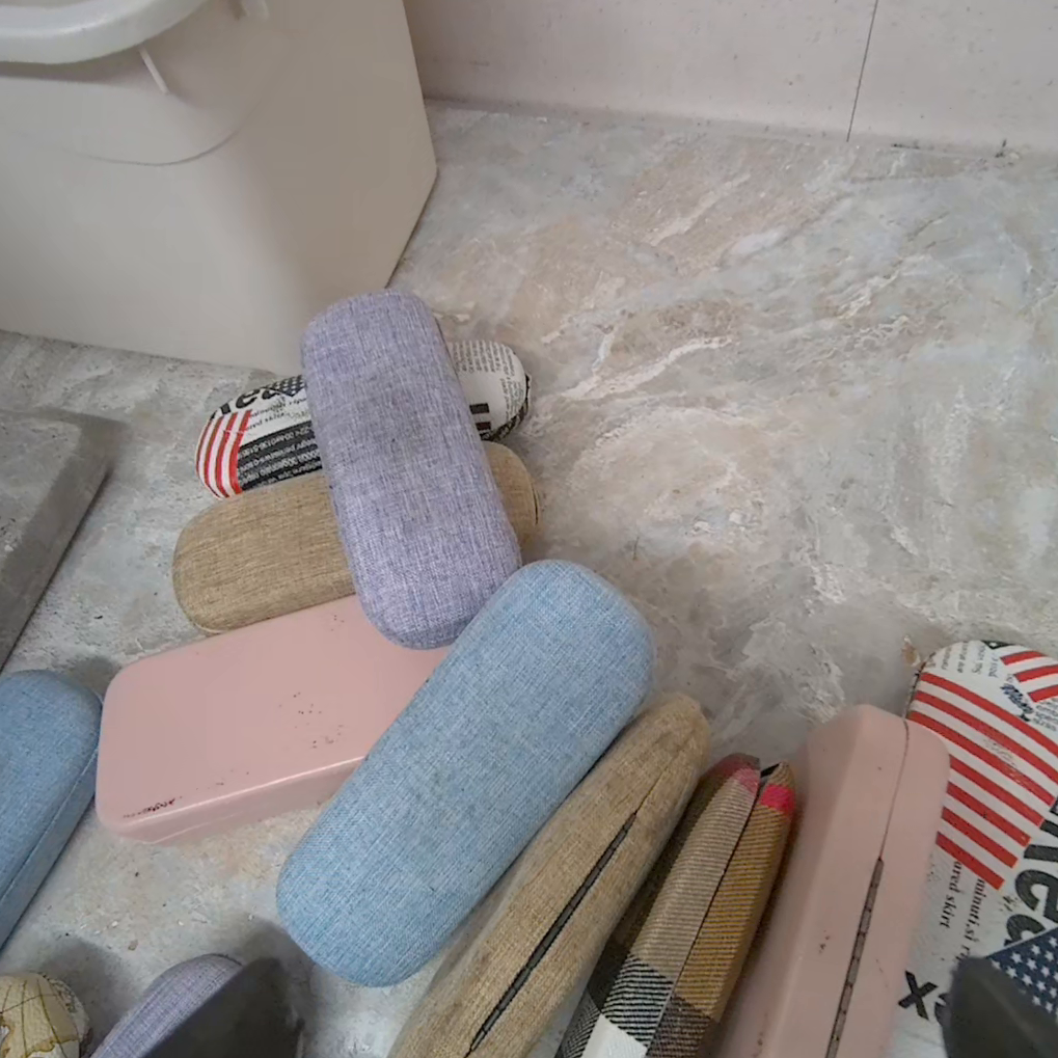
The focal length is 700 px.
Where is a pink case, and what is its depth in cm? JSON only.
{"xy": [240, 723], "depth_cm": 27.6}
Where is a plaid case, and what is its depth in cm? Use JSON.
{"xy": [670, 965], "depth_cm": 19.9}
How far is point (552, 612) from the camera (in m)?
0.230
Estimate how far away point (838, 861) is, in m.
0.195
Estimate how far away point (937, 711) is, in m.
0.253
